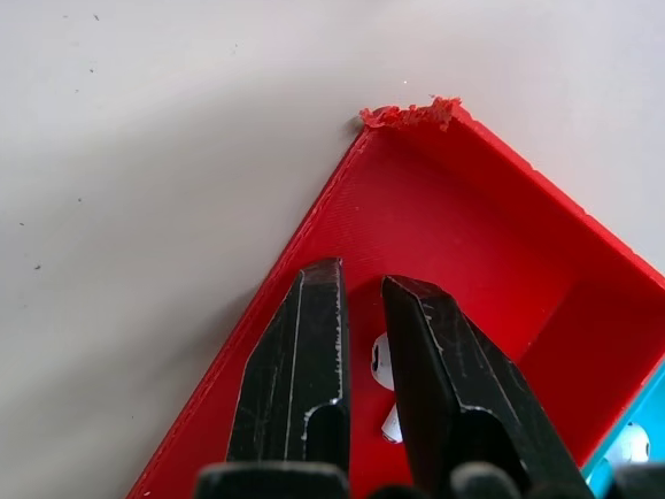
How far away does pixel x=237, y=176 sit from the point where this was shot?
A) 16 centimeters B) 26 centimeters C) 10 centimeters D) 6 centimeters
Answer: C
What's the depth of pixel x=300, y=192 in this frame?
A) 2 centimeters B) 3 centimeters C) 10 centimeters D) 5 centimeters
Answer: C
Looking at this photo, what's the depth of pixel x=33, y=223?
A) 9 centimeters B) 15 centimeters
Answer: A
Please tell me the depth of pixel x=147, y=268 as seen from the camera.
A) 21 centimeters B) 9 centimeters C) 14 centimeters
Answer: B
